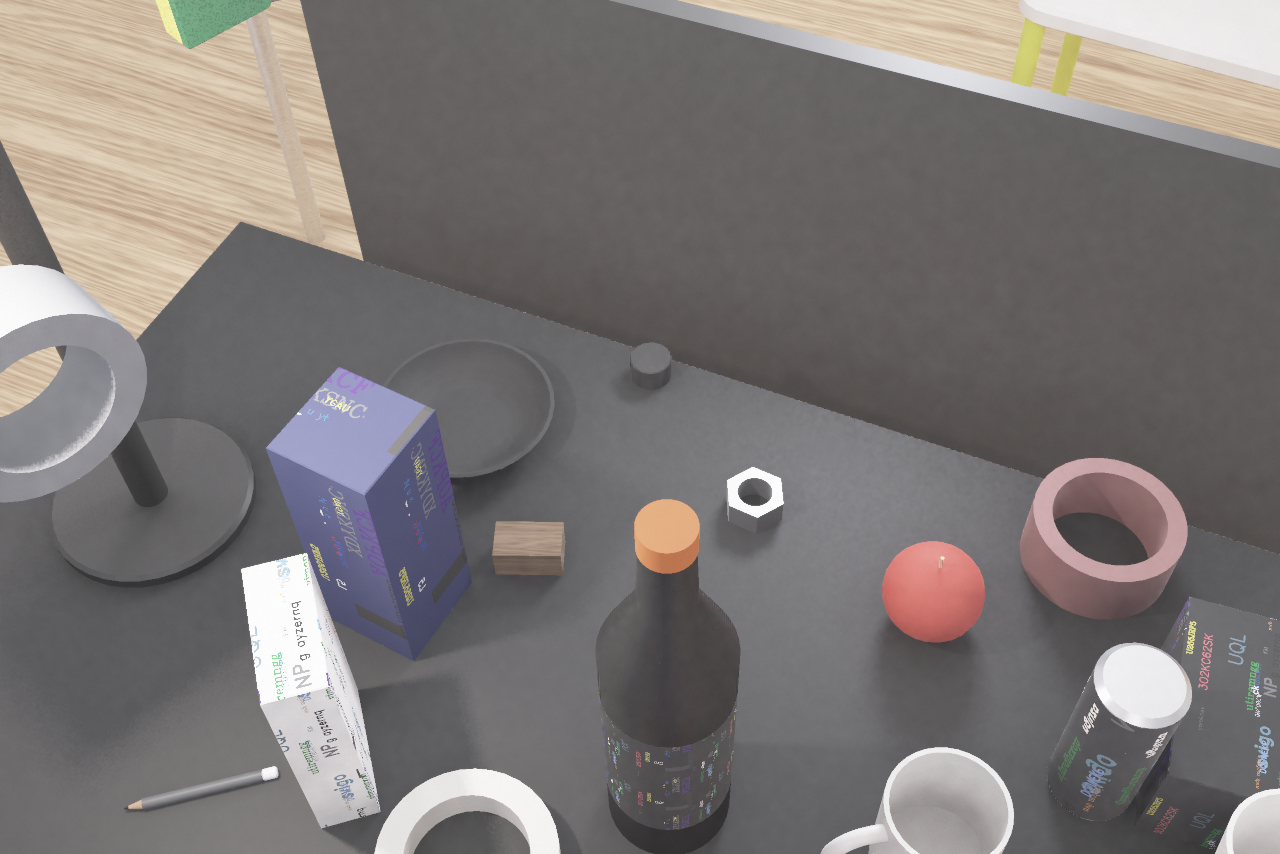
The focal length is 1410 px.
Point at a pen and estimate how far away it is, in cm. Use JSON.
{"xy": [205, 789], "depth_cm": 88.6}
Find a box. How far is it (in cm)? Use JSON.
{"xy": [374, 510], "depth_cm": 81.3}
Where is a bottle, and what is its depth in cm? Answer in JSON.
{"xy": [668, 692], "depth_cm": 70.7}
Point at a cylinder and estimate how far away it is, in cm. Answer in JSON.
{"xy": [650, 366], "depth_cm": 107.8}
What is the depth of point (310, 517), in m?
0.858
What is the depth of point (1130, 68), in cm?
240.2
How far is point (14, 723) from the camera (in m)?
0.924
